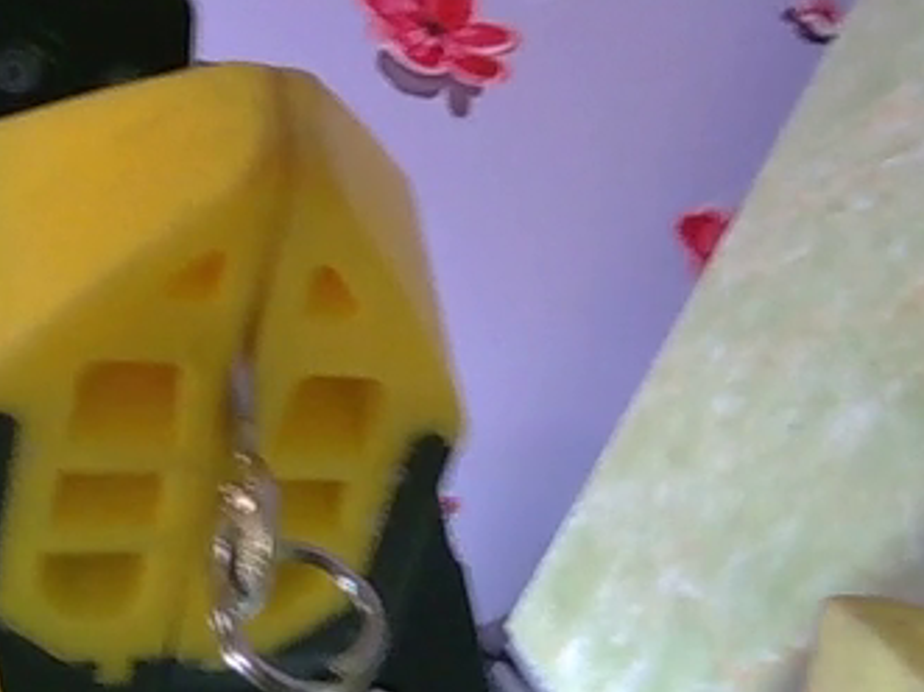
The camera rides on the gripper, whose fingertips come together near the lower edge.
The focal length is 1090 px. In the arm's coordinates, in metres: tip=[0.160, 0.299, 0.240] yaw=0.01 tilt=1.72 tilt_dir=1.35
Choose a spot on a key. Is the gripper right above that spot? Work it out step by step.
Key: at (238, 500)
Spot straight below the gripper: (399, 661)
Error right in the picture ≈ -0.001 m
Error up in the picture ≈ 0.012 m
Picture right, in the arm's axes = (cos(yaw), sin(yaw)) = (cos(0.01), sin(0.01)) = (1.000, 0.010)
Picture up, in the arm's axes = (-sin(yaw), cos(yaw)) = (-0.010, 1.000)
Move = error right · picture right + error up · picture up = -0.001 · (1.000, 0.010) + 0.012 · (-0.010, 1.000) = (-0.001, 0.012) m
Target = tip + move = (0.160, 0.299) + (-0.001, 0.012) = (0.159, 0.311) m
Length of the move = √((-0.001)² + 0.012²) = 0.012 m
Lined up (within 0.02 m)? 0.012 < 0.02, so yes
